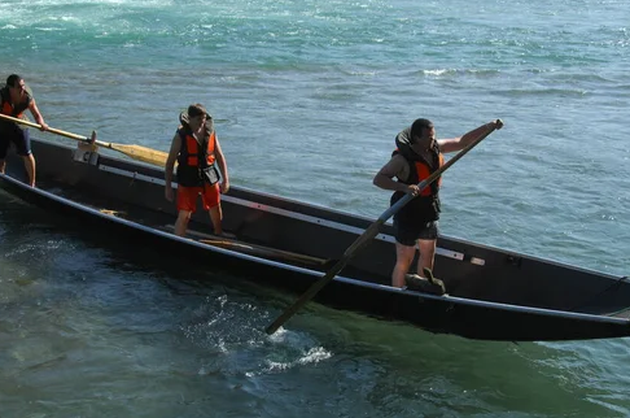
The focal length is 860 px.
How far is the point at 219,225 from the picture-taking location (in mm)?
9842

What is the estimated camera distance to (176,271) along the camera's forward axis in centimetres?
980

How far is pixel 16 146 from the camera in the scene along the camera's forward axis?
11320mm

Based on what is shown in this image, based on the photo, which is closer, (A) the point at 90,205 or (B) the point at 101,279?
(B) the point at 101,279

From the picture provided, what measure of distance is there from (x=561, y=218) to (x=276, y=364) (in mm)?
5523

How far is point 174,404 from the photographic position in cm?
732

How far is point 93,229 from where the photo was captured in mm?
10466

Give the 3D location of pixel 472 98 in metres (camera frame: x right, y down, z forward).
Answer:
(3.42, -2.41, 18.81)

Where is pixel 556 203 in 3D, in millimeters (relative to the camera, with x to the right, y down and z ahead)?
(3450, -82, 12371)

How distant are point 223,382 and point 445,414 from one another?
196cm

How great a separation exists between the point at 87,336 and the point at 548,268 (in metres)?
4.46

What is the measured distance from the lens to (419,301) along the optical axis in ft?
25.4

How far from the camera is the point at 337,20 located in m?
28.2

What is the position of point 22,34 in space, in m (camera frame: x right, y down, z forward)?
(-8.34, -4.97, 24.41)

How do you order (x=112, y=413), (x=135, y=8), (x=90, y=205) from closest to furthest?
1. (x=112, y=413)
2. (x=90, y=205)
3. (x=135, y=8)

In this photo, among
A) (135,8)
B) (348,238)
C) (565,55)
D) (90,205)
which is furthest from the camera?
(135,8)

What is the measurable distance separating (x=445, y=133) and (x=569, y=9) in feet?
56.9

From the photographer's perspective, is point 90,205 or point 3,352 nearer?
point 3,352

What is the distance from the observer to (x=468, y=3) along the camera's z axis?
32455 millimetres

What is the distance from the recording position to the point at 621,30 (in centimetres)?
2673

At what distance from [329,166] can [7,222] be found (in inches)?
202

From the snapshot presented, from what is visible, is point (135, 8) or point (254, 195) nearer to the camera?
point (254, 195)

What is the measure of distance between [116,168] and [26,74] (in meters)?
9.65
